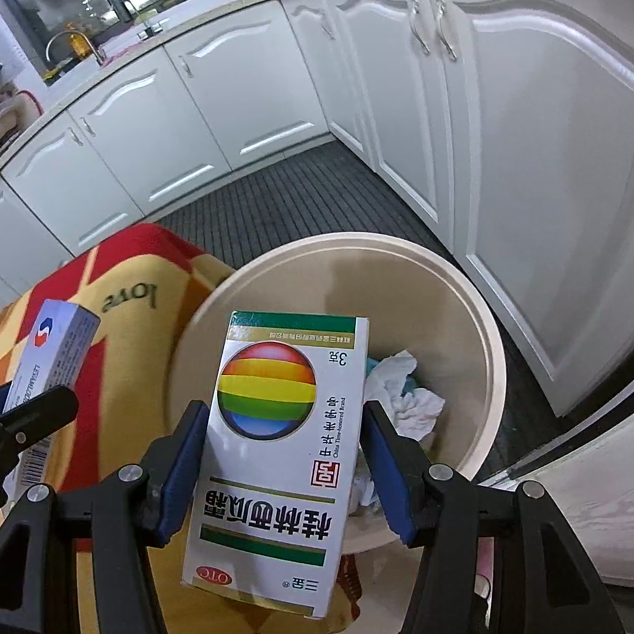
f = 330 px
[request] Ignore everything else; how wide is the rainbow globe at pixel column 267, row 389?
A: 1.3 in
B: 1.9 in
[reply] A: 1.3 in
[request] Which one is less deep in the scene, the rainbow globe at pixel column 267, row 389 or the cream waste bin at pixel column 484, row 320?
A: the cream waste bin
B: the rainbow globe
[reply] B: the rainbow globe
